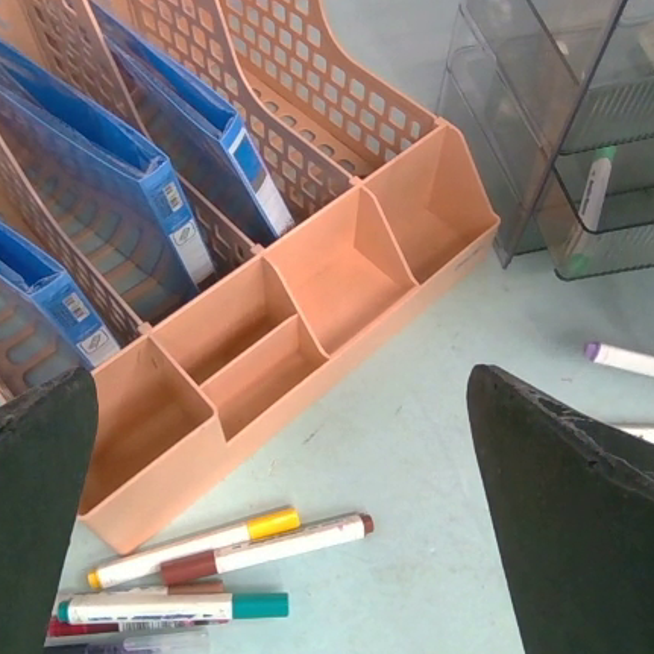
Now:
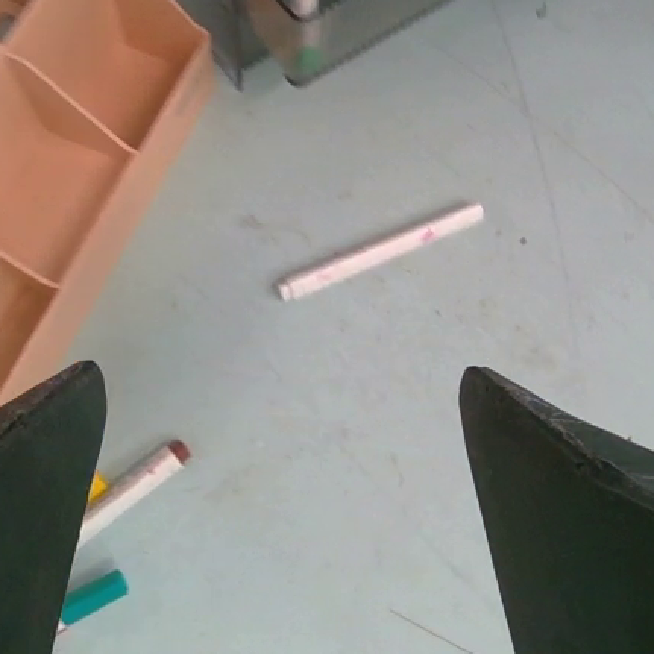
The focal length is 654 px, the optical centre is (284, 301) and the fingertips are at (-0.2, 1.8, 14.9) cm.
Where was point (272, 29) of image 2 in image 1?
[555, 232]
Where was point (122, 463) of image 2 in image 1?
[316, 513]
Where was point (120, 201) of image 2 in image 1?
[389, 316]
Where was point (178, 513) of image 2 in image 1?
[346, 574]
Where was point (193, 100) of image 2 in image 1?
[468, 263]
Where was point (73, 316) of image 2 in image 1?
[322, 385]
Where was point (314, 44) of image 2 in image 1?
[589, 254]
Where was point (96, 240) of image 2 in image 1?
[366, 336]
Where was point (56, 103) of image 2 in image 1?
[377, 230]
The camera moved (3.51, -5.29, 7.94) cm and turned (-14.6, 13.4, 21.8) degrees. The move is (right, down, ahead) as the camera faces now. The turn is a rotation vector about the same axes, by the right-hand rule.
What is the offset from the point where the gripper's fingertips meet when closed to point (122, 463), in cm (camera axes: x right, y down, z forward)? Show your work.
In image 1: (316, 513)
Lens distortion: small
Without the rotation = (316, 513) rotated by (14.6, -13.4, -21.8) degrees = (210, 346)
Parallax in y = 346 − 463 = -117 px
Pixels from centre = 346 − 301 = 45 px
Depth = (focal length × move down − pixels from centre × move ahead) ÷ parallax = (654 × (-5.29) − 45 × 7.94) ÷ (-117) = (-3459.66 − 357.3) ÷ (-117) = -3816.96 ÷ (-117) = 32.6 cm
Right of the camera = (x − centre x) × depth ÷ focal length = (122 − 284) × 32.6 ÷ 654 = -8.1 cm
Down from the camera = (y − centre y) × depth ÷ focal length = (463 − 301) × 32.6 ÷ 654 = 8.1 cm
Offset = (right, down, depth) − fingertips = (-8.1, 8.1, 32.6) − (-0.2, 1.8, 14.9) = (-7.9, 6.3, 17.7) cm
Between the fingers? no
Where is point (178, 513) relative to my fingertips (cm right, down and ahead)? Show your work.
In image 1: (346, 574)
Lens distortion: small
Without the rotation = (346, 574) rotated by (14.6, -13.4, -21.8) degrees = (256, 384)
Parallax in y = 384 − 513 = -129 px
Pixels from centre = 384 − 301 = 83 px
Depth = (focal length × move down − pixels from centre × move ahead) ÷ parallax = (654 × (-5.29) − 83 × 7.94) ÷ (-129) = (-3459.66 − 659.02) ÷ (-129) = -4118.68 ÷ (-129) = 31.9 cm
Right of the camera = (x − centre x) × depth ÷ focal length = (178 − 284) × 31.9 ÷ 654 = -5.2 cm
Down from the camera = (y − centre y) × depth ÷ focal length = (513 − 301) × 31.9 ÷ 654 = 10.3 cm
Offset = (right, down, depth) − fingertips = (-5.2, 10.3, 31.9) − (-0.2, 1.8, 14.9) = (-5.0, 8.5, 17.0) cm
Between the fingers? no
